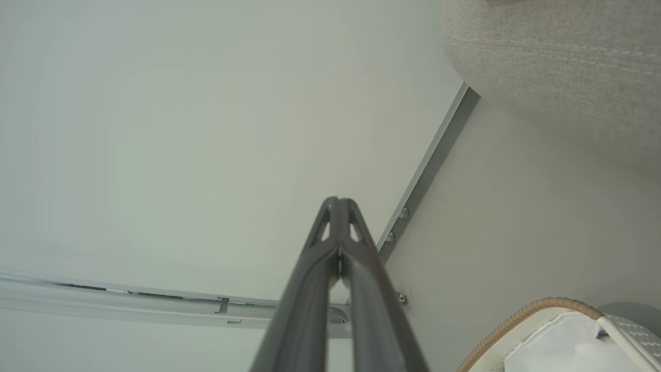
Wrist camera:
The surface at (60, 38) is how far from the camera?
18.1 inches
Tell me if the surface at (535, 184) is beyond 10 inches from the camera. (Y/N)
Y
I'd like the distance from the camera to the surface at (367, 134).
25.7 inches
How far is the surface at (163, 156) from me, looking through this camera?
23.8 inches
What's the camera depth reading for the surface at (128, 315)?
26.5 inches
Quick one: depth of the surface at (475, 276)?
22.7 inches
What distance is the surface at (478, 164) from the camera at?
24.9 inches
